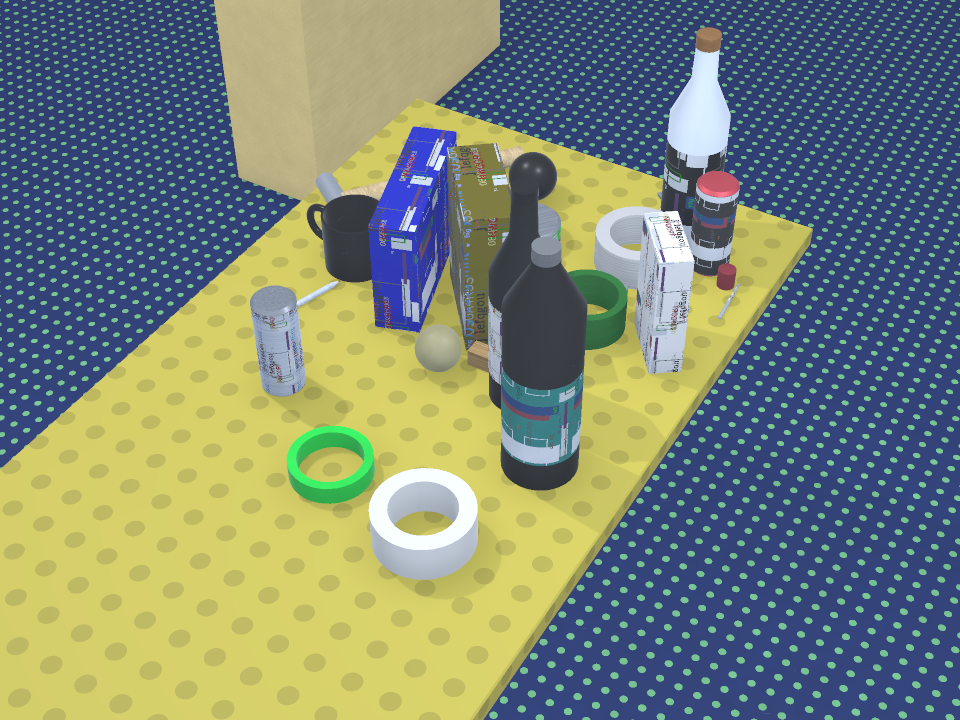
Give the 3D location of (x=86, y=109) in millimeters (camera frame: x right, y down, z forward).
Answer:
(-882, -562, 3344)

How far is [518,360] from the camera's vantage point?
1.53m

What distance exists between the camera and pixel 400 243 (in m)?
1.76

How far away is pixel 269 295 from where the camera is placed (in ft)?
5.56

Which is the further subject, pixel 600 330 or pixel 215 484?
pixel 600 330

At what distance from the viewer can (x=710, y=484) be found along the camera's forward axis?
250.3cm

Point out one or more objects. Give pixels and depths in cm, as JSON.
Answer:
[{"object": "bottle", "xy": [542, 372], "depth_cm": 153.2}, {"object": "ball", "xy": [438, 348], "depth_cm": 175.6}]

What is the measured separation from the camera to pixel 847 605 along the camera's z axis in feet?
7.60

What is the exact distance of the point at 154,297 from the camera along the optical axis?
9.402ft

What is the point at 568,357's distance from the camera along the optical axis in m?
1.53

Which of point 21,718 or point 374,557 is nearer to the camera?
point 21,718

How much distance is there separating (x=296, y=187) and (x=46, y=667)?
5.629ft

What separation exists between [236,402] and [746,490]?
3.448 ft

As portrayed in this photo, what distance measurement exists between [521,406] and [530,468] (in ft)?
0.30

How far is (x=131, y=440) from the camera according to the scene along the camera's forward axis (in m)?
1.71

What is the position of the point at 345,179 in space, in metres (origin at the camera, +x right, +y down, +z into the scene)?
(-0.188, -0.252, 2.084)

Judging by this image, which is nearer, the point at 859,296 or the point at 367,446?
the point at 367,446

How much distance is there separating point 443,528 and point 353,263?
43.4cm
